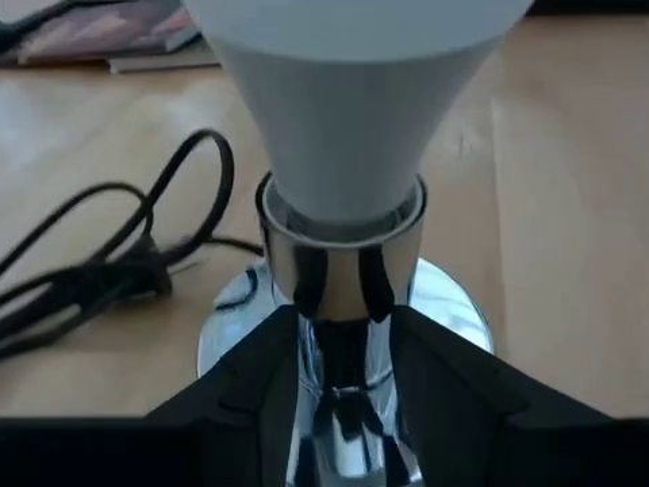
the wooden table @ x=598, y=203-the lightbulb @ x=338, y=94 closer to camera = lightbulb
the spot at pixel x=106, y=148-the spot at pixel x=459, y=456 closer to camera = spot at pixel x=459, y=456
the spot at pixel x=533, y=204-the spot at pixel x=188, y=171 closer to camera = spot at pixel x=533, y=204
the spot at pixel x=211, y=215-the spot at pixel x=208, y=382 closer to camera = spot at pixel x=208, y=382
measured depth of the spot at pixel x=633, y=225 (inches) = 8.2
the lightbulb @ x=338, y=94–the wooden table @ x=598, y=203 distance (inches) = 8.2
